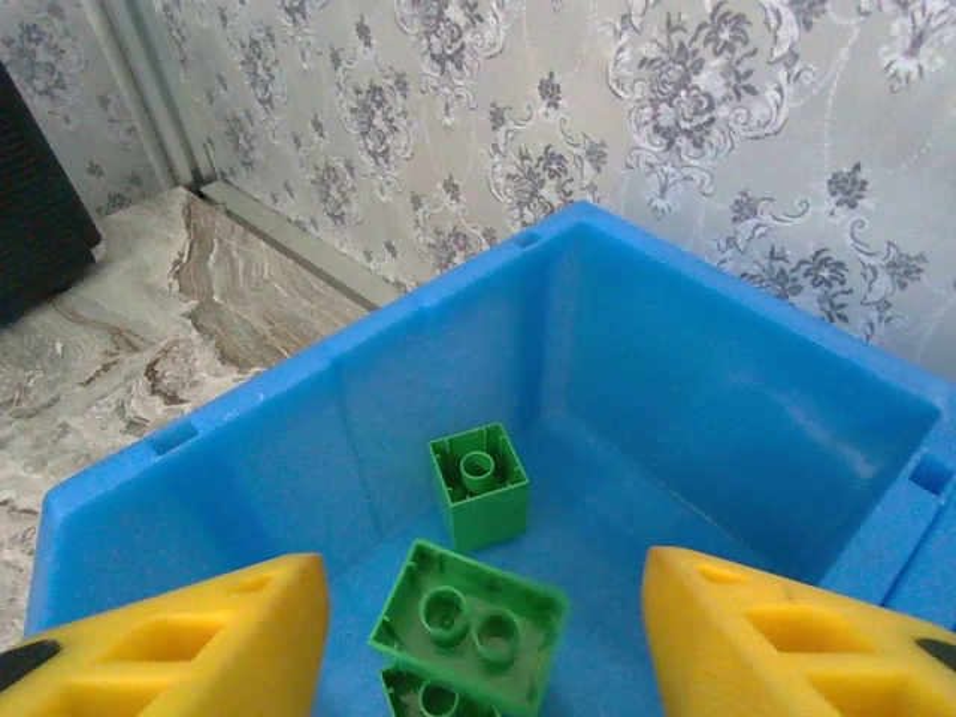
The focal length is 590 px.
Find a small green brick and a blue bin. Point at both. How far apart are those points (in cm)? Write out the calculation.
Small green brick: pixel (483, 484), depth ≈ 22.9 cm
Blue bin: pixel (678, 410), depth ≈ 23.7 cm
Offset in the image plane ≈ 8.4 cm
Depth offset = 23.7 − 22.9 = 0.8 cm
Distance = √(offset in the image plane² + depth offset²) = √(8.4² + 0.8²) = 8.4 cm
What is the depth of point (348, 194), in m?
0.381
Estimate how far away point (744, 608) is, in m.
0.070
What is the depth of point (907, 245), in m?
0.179
